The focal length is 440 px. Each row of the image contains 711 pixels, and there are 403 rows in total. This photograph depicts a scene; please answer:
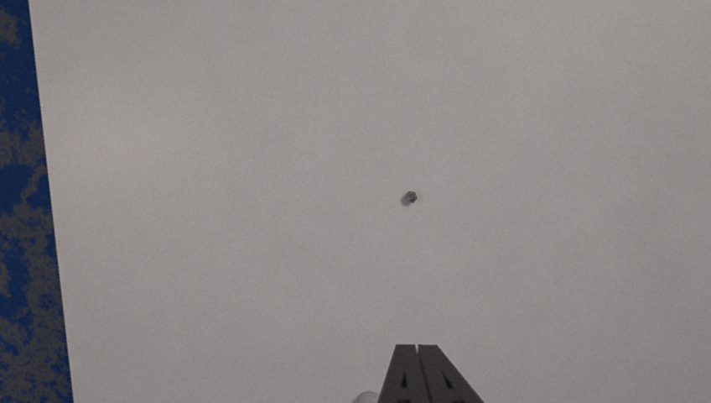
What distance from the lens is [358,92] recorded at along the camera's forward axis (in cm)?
37.2

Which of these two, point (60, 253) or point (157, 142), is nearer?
point (157, 142)

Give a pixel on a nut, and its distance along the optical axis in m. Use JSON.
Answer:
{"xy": [411, 201], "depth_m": 0.385}

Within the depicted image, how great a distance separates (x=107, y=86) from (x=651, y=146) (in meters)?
0.462

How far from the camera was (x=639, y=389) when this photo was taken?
1.367 ft

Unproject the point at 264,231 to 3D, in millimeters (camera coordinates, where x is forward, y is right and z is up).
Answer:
(402, -82, -27)

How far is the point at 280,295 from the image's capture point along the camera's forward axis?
414 mm

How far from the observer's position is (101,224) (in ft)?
1.340

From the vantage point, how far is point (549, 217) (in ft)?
1.267

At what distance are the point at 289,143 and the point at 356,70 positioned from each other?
3.27 inches

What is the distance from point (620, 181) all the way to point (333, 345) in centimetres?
29.3

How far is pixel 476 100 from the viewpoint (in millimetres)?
369

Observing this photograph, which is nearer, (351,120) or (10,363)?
(351,120)

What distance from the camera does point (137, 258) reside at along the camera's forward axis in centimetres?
41.4

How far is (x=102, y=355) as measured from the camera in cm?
43.7

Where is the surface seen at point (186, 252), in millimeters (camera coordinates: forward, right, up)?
(410, -156, -47)

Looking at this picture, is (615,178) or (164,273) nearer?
(615,178)

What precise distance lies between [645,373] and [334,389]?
0.291m
